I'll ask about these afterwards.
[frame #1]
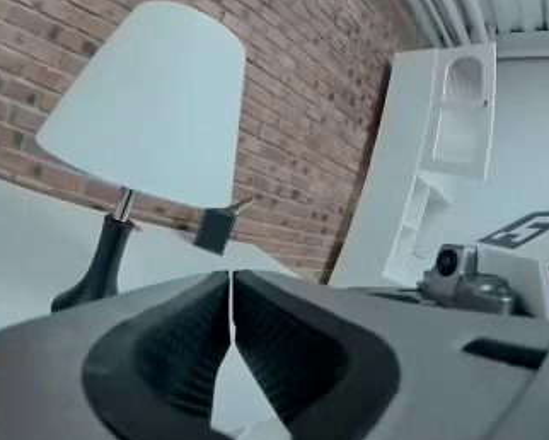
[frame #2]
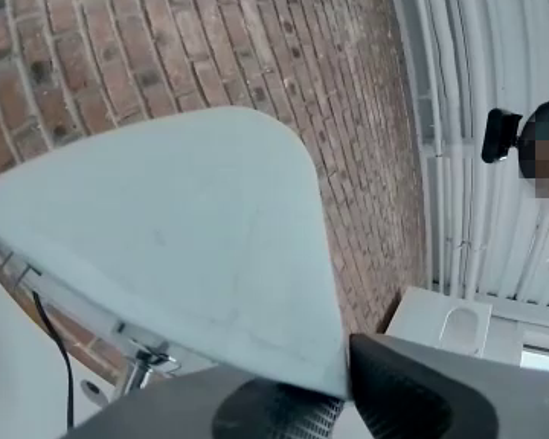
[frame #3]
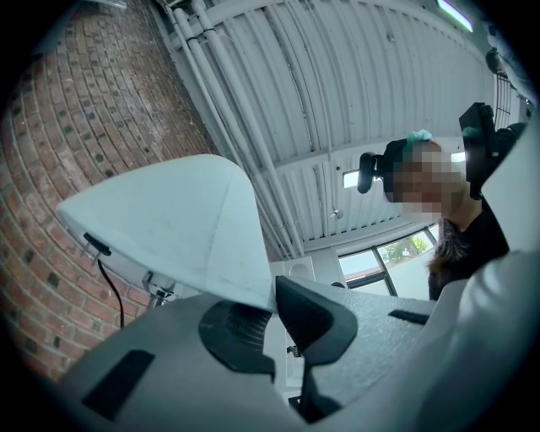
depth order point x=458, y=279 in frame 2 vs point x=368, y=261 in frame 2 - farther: point x=458, y=279 in frame 2
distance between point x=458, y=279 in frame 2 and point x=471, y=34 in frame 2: 196 cm
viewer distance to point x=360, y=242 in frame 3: 238 cm
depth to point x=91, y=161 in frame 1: 15 cm
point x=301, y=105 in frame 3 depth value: 116 cm
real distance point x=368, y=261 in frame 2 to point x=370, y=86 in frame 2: 81 cm
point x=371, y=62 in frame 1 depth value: 121 cm
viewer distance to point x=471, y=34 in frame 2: 71 cm
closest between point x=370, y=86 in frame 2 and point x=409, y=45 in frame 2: point x=370, y=86 in frame 2
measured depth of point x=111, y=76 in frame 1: 16 cm
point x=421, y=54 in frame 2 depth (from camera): 105 cm
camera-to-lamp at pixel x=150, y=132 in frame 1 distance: 17 cm
